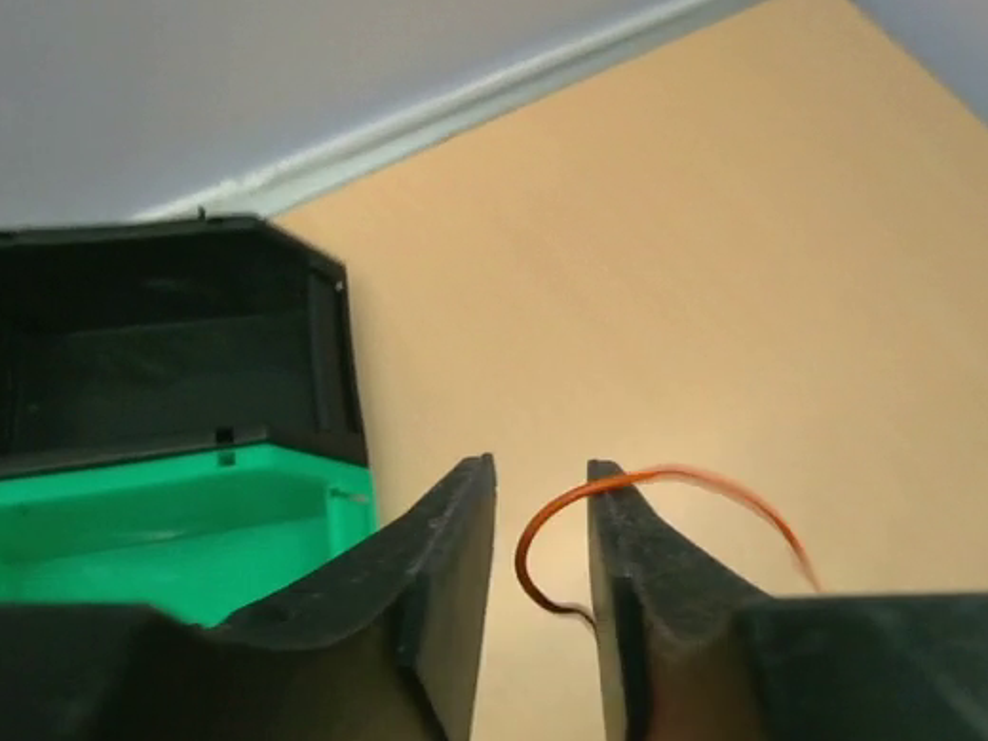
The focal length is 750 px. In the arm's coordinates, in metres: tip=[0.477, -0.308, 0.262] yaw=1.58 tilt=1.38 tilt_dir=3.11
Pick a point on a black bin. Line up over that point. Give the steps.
Black bin: at (113, 342)
Where the gripper would land: (467, 657)
Offset right in the image ≈ -0.197 m
Offset up in the image ≈ 0.154 m
Image right, in the arm's axes = (cos(yaw), sin(yaw)) = (cos(1.58), sin(1.58)) = (-0.009, 1.000)
Image up, in the arm's axes = (-sin(yaw), cos(yaw)) = (-1.000, -0.009)
Move = offset right * image right + offset up * image up = -0.197 * (-0.009, 1.000) + 0.154 * (-1.000, -0.009) = (-0.152, -0.198) m
New position = tip + move = (0.477, -0.308) + (-0.152, -0.198) = (0.325, -0.506) m
Distance to move = sqrt((-0.152)^2 + (-0.198)^2) = 0.250 m
Lined up before moving (within 0.02 m)? 0.250 >= 0.02, so no
